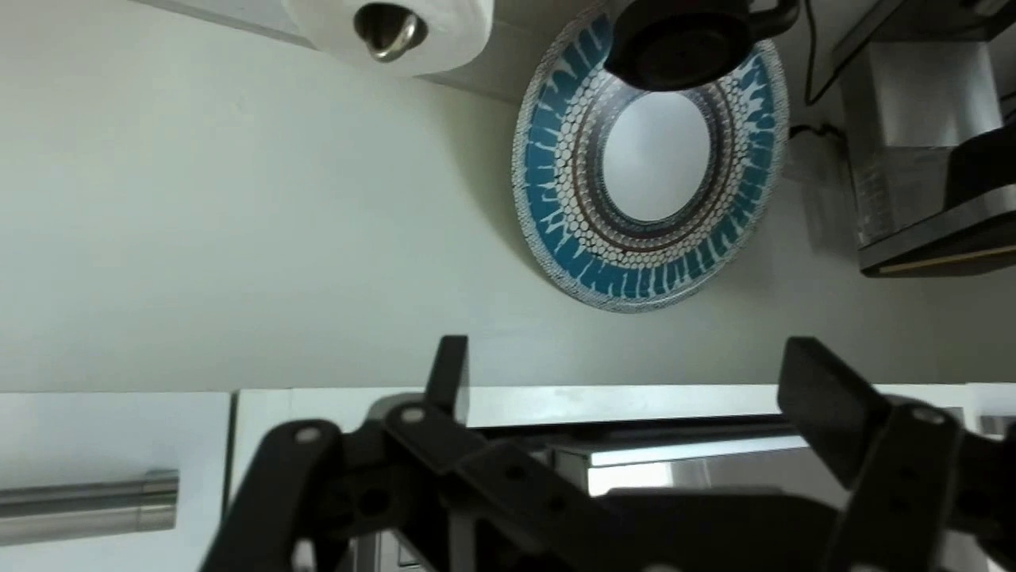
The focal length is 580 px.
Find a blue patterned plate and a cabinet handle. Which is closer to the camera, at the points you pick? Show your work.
Blue patterned plate: at (647, 168), depth ≈ 75.6 cm
Cabinet handle: at (93, 509), depth ≈ 17.3 cm
Compare the depths: 17.3 < 75.6
Closer to the camera: cabinet handle
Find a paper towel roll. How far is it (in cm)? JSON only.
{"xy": [456, 50], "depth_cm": 34.9}
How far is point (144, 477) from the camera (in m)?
0.200
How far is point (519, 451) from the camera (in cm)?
9.6
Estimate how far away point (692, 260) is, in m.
0.818
